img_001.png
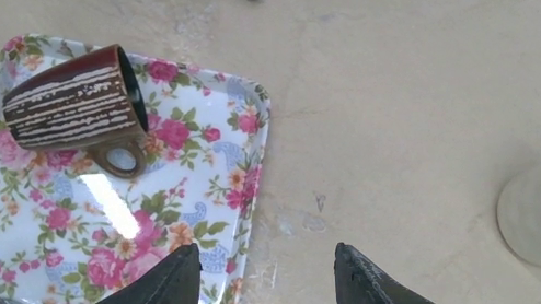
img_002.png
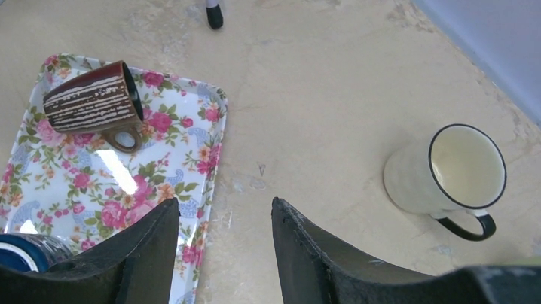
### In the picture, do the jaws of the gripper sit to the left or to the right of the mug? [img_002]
Right

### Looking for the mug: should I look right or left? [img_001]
Left

